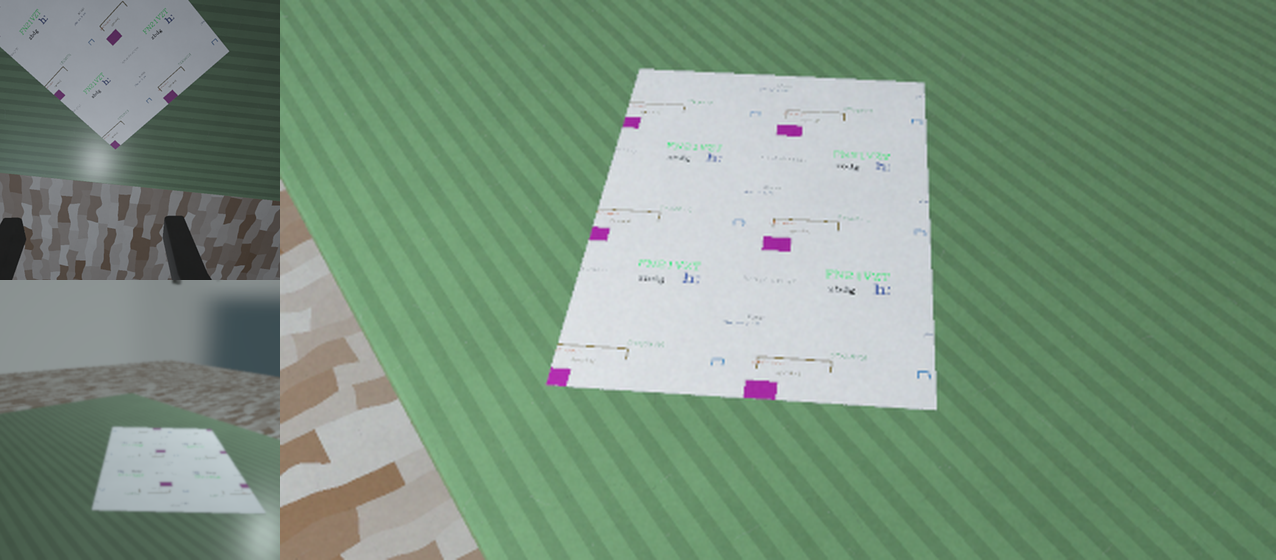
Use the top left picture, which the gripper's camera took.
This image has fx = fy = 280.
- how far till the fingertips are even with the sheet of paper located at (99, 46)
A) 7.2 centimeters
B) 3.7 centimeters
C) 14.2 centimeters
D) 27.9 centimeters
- D
